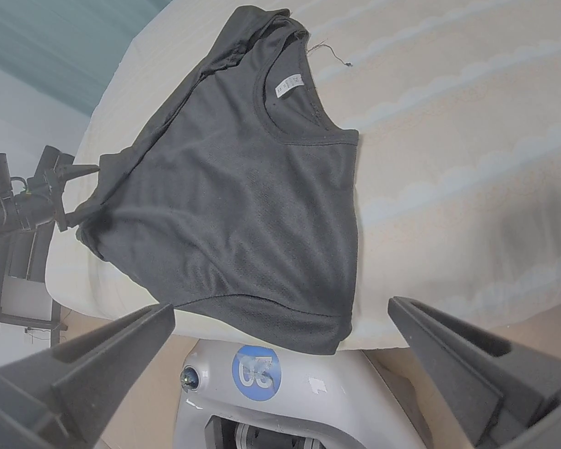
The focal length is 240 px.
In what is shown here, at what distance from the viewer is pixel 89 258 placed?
1.335 feet

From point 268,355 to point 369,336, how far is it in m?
0.248

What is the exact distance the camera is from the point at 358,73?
187 millimetres

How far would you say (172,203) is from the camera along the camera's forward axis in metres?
0.271

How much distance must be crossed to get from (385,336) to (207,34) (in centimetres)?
57.6

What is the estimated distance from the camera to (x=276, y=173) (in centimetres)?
20.4

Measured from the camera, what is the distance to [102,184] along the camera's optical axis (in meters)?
0.430

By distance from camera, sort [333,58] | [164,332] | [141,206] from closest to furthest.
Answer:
[164,332], [333,58], [141,206]

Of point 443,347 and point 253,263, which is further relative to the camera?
point 253,263

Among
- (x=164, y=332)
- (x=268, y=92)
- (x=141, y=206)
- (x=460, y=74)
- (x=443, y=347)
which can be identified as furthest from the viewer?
(x=141, y=206)

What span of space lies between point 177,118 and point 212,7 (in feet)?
1.312

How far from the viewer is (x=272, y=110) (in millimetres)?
225

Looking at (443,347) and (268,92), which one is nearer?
(443,347)

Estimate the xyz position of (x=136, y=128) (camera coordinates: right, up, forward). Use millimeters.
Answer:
(-312, 199, 432)

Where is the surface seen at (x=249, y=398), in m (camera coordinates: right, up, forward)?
(-0.047, -0.285, 0.347)

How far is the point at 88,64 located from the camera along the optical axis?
1328mm

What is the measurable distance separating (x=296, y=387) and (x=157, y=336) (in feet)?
1.020

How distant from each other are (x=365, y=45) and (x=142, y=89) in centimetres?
57.4

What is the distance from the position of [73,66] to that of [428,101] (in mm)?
2496

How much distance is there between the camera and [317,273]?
16.3 centimetres

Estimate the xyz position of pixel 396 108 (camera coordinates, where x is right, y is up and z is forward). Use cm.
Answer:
(9.4, 8.9, 16.3)

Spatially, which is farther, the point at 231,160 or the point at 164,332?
the point at 231,160

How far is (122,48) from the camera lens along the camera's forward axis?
1.278m
